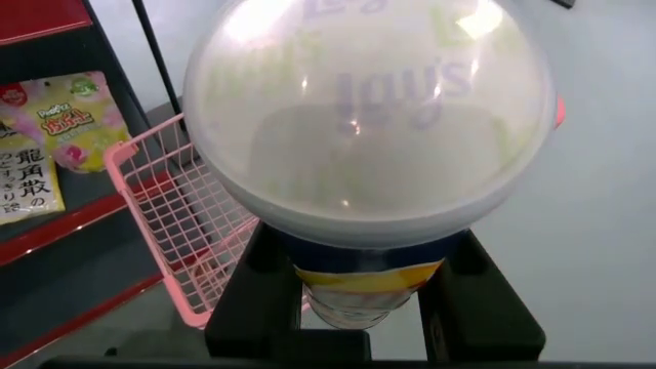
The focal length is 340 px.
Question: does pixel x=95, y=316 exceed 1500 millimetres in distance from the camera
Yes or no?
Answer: no

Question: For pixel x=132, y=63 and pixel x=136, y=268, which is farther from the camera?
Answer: Pixel x=132, y=63 is the more distant one.

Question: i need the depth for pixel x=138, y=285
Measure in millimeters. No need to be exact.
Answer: The depth is 1000 millimetres.

